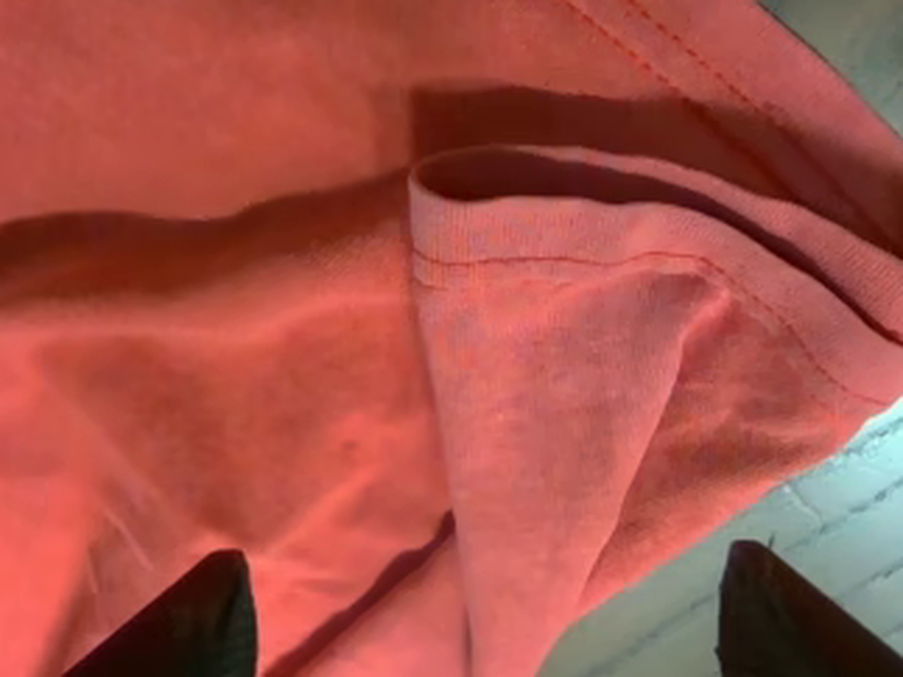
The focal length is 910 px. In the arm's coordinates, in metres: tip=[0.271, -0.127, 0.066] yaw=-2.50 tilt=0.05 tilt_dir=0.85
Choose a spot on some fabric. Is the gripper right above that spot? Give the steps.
Fabric: pixel (230, 188)
Where the gripper would land: (499, 336)
Error right in the picture ≈ -0.048 m
Error up in the picture ≈ 0.021 m
Picture right, in the arm's axes = (cos(yaw), sin(yaw)) = (cos(-2.50), sin(-2.50)) = (-0.801, -0.598)
Picture up, in the arm's axes = (-sin(yaw), cos(yaw)) = (0.598, -0.801)
Move = error right × picture right + error up × picture up = -0.048 × (-0.801, -0.598) + 0.021 × (0.598, -0.801) = (0.051, 0.012) m
Goal = tip + move = (0.271, -0.127) + (0.051, 0.012) = (0.322, -0.115) m
Length of the move = √(0.051² + 0.012²) = 0.052 m
Lined up (within 0.02 m)? 0.052 ≥ 0.02, so no
